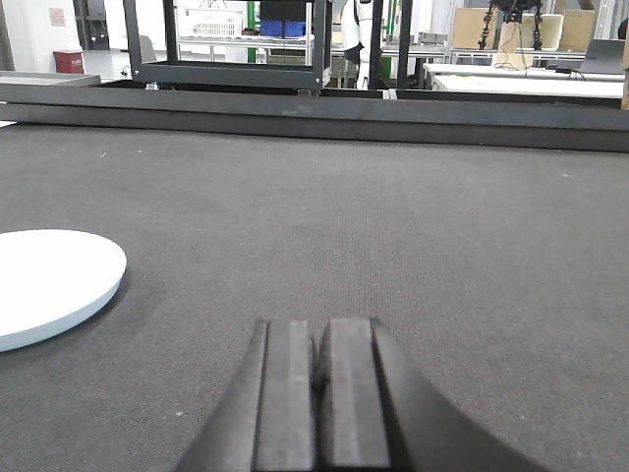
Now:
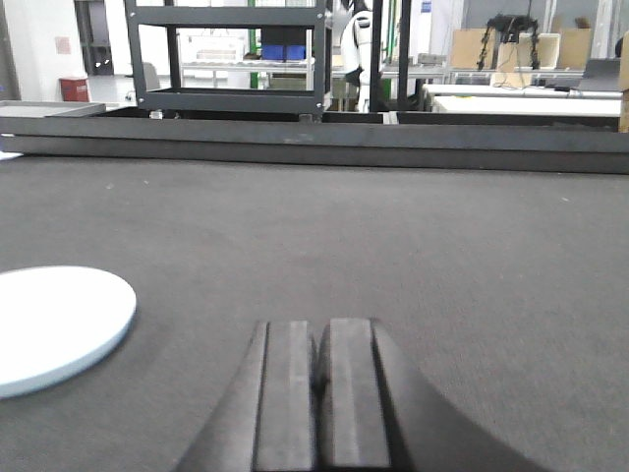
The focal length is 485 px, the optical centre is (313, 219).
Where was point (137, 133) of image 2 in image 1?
[131, 103]
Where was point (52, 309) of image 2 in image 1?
[41, 270]
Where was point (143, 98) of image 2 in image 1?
[139, 70]
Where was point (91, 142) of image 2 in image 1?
[85, 110]
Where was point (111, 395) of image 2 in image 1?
[100, 354]
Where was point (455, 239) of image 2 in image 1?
[453, 211]
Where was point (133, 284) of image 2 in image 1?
[124, 248]
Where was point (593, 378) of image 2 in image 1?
[591, 345]
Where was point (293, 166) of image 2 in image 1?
[290, 139]
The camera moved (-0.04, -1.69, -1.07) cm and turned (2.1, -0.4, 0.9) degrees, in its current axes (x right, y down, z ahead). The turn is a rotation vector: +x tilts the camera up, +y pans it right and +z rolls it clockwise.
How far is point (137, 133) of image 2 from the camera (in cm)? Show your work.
Same point in image 1: (131, 103)
Lens distortion: small
Corrected for the turn = (131, 103) rotated by (-2.1, 0.4, -0.9) degrees = (135, 125)
Parallax in y = 125 - 133 = -8 px, too small to triangulate
Depth ~ 105.6 cm
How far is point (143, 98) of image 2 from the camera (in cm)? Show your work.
Same point in image 1: (139, 70)
Lens distortion: small
Corrected for the turn = (139, 70) rotated by (-2.1, 0.4, -0.9) degrees = (142, 92)
Parallax in y = 92 - 98 = -6 px, too small to triangulate
Depth ~ 167.5 cm
